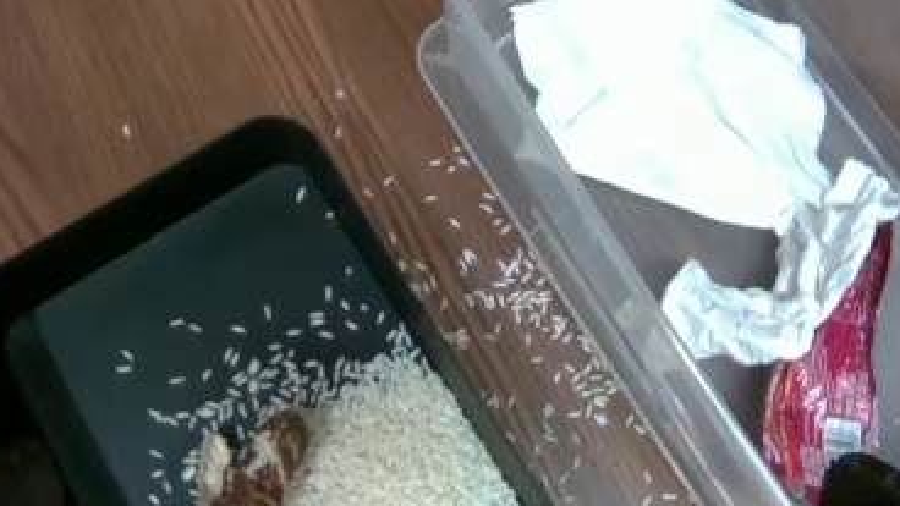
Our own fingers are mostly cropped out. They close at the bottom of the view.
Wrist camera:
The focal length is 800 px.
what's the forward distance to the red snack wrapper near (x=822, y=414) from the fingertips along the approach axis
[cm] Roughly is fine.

Something like 20 centimeters.

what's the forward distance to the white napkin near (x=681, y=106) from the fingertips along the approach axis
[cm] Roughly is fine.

Something like 30 centimeters.

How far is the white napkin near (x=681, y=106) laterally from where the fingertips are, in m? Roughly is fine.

Maybe 0.12 meters to the right.

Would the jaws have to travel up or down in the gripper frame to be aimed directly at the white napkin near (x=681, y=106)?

To aim directly at the white napkin near (x=681, y=106), the end effector must shift, in its own frame, down.

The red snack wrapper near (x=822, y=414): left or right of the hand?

Going by the photo, right.

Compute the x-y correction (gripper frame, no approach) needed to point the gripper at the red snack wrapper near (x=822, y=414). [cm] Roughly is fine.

Move 17 centimeters to the right and 16 centimeters down.

